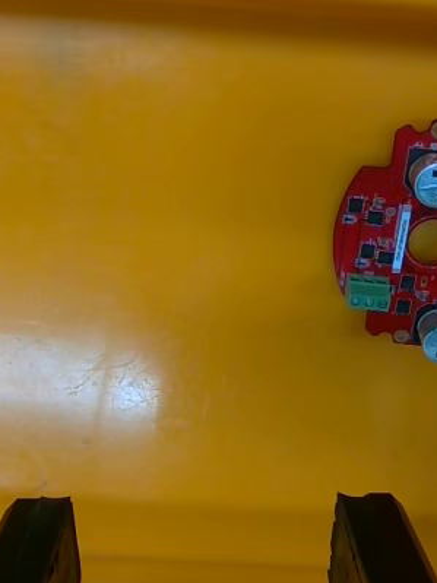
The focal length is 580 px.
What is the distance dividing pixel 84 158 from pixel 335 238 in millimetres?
100

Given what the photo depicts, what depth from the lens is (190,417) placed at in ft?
0.863

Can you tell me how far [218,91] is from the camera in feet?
0.650

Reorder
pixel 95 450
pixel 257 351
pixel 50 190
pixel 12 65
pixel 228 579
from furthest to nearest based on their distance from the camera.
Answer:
pixel 228 579, pixel 95 450, pixel 257 351, pixel 50 190, pixel 12 65

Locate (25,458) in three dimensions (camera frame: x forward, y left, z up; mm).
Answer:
(272, 90, -77)

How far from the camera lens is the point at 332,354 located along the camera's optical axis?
0.816ft

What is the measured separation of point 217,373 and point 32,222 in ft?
0.327

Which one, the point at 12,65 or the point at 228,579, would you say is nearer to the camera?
the point at 12,65

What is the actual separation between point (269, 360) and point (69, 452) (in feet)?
0.339

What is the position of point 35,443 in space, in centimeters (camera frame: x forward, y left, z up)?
(26.8, 8.4, -6.9)

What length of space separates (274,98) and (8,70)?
0.094 m

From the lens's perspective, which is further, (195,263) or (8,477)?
(8,477)

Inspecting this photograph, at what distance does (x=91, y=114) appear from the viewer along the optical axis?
0.201m

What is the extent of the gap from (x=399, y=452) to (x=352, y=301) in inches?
3.55

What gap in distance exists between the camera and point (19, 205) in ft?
0.710

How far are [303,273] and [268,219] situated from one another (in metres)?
0.027

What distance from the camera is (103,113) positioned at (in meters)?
0.201

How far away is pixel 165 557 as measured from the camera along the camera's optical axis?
11.90 inches

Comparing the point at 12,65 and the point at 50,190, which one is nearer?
the point at 12,65

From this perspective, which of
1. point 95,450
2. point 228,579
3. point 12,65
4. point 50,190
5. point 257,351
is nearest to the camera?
point 12,65

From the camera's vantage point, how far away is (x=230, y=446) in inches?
10.66

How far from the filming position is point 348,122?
0.669 feet

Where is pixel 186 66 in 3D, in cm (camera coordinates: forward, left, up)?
(19.4, 1.1, 7.8)
